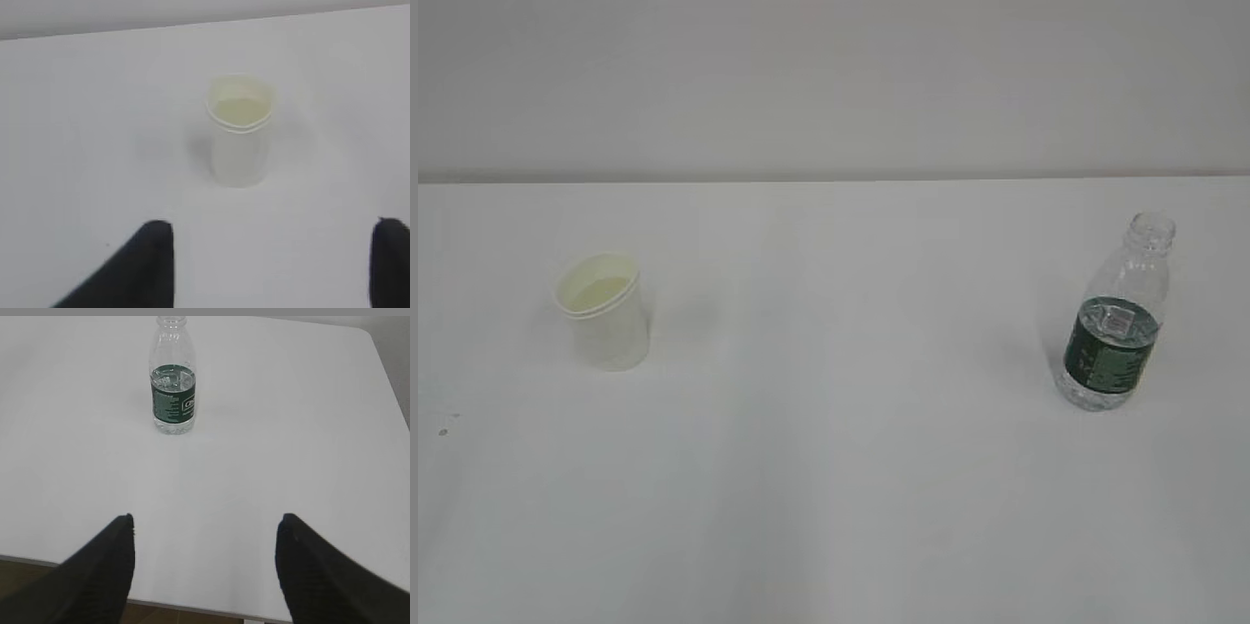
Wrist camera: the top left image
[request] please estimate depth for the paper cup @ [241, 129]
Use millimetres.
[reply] That's 460 mm.
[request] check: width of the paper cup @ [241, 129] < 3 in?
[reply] Yes.
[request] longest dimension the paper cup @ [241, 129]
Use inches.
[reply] Probably 4.2 in.
